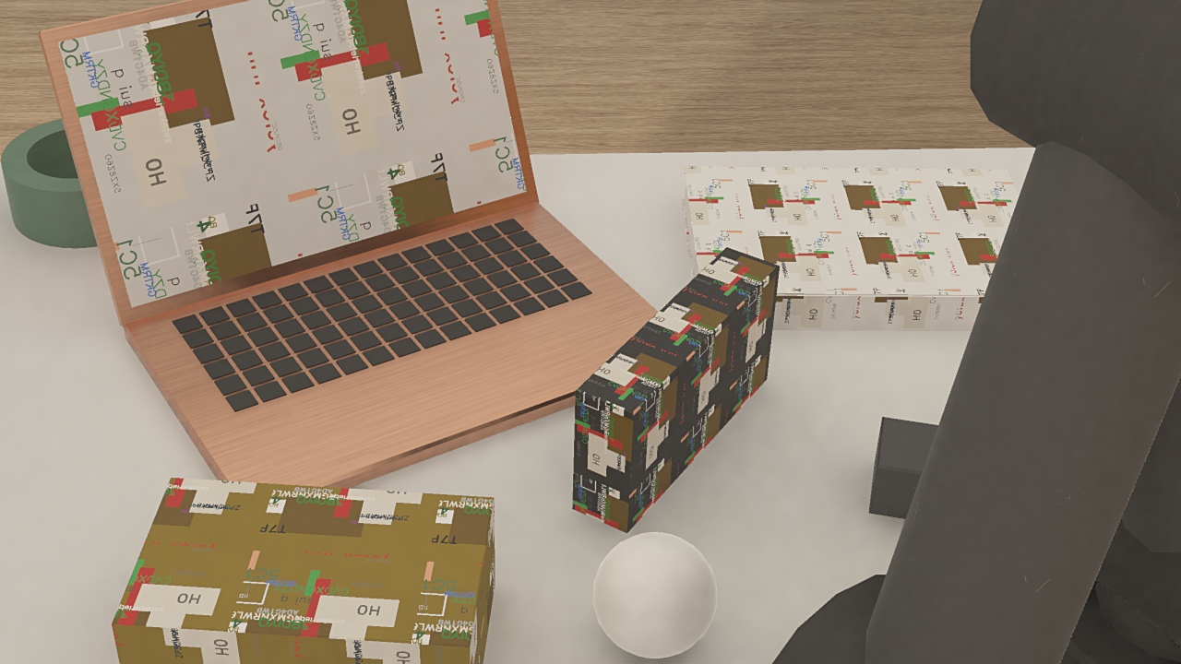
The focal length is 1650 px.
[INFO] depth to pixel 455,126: 47.4 in
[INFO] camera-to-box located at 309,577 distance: 33.1 in
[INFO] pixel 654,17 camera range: 135.0 in
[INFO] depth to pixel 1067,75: 23.8 in
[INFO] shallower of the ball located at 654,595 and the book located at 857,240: the ball
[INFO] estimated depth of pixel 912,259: 45.8 in
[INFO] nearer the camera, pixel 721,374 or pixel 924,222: pixel 721,374
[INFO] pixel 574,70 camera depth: 127.0 in
